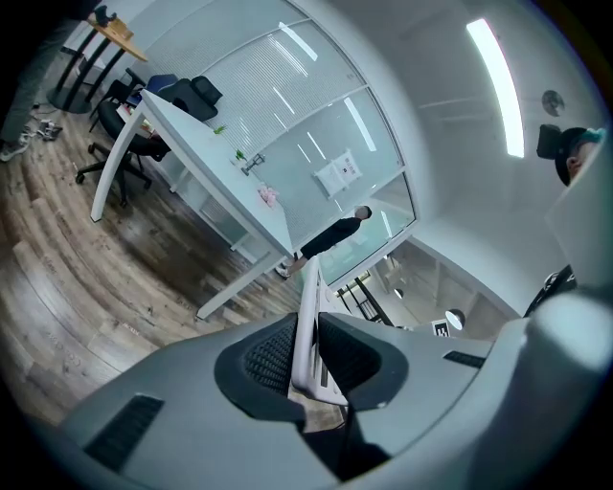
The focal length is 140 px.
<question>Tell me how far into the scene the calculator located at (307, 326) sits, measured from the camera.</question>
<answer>0.3 feet</answer>
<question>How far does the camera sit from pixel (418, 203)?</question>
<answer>6.5 feet</answer>
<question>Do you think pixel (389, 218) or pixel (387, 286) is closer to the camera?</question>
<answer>pixel (389, 218)</answer>
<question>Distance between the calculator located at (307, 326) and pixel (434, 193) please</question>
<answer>10.1 feet</answer>
